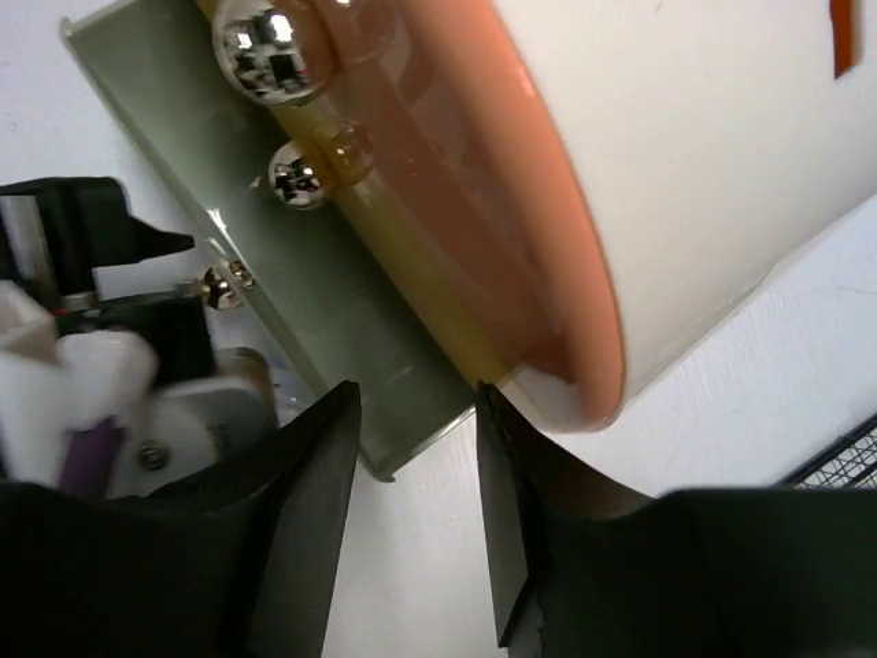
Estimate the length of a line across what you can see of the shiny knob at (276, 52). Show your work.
Actual span ≈ 2.2 cm
Endpoints: (215, 52), (332, 52)
Span in pixels = 332 - 215 = 117 px
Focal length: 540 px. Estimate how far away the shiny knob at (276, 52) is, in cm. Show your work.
Depth = focal length * actual span / span in pixels = 540 * 2.2 / 117 = 10.2 cm
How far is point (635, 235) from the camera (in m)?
0.08
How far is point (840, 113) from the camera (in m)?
0.10
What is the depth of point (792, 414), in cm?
34.5
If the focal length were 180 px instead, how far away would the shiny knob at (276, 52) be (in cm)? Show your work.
Depth = focal length * actual span / span in pixels = 180 * 2.2 / 117 = 3.4 cm
